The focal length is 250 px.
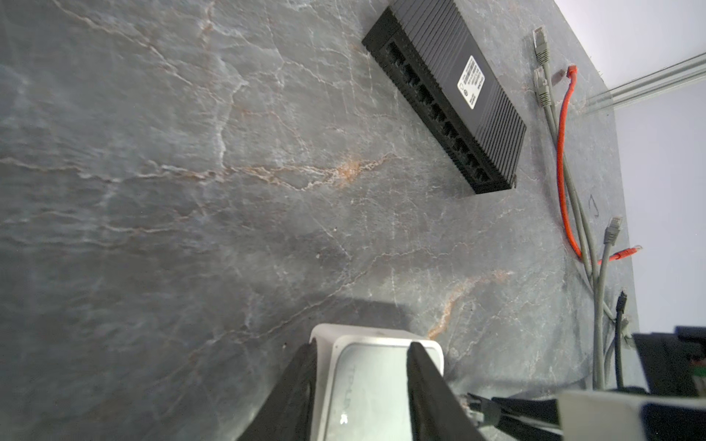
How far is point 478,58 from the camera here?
7.10 inches

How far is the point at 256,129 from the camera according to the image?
113 mm

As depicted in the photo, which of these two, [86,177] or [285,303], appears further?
[285,303]

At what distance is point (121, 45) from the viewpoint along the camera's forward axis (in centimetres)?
8.9

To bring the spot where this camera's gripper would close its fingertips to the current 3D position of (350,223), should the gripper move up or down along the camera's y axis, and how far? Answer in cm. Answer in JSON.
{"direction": "up", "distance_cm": 4.8}

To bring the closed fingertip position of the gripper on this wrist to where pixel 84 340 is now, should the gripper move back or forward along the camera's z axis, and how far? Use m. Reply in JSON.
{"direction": "back", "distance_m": 0.017}

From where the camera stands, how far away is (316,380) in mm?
95

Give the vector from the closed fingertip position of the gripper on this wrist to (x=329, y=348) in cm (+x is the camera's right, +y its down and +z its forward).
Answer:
(-1.0, -0.2, 0.4)

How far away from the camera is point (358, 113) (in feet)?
0.480

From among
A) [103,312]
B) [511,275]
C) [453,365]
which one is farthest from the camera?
[511,275]

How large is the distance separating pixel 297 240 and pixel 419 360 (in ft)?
0.227

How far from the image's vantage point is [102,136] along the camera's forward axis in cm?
8.4

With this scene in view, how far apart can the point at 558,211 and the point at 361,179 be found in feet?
0.959

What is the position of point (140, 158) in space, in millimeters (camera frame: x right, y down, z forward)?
(-77, -19, 89)

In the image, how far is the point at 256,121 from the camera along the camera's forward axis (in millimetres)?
113

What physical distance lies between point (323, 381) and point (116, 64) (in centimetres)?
13.1

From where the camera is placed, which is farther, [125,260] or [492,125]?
[492,125]

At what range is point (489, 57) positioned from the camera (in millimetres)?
246

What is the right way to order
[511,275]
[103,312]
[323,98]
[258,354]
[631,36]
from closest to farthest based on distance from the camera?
[103,312]
[258,354]
[323,98]
[511,275]
[631,36]

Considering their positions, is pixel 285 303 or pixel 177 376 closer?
pixel 177 376

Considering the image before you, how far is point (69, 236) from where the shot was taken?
7.7 centimetres

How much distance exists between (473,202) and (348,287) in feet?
0.431

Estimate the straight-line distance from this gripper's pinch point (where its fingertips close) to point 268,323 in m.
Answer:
0.040

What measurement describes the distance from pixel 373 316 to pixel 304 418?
0.209ft

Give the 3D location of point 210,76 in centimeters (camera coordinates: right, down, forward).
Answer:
(-6.2, -5.5, 10.4)

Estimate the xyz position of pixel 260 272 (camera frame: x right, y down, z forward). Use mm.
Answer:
(-42, 22, 107)

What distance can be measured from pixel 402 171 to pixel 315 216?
69 mm
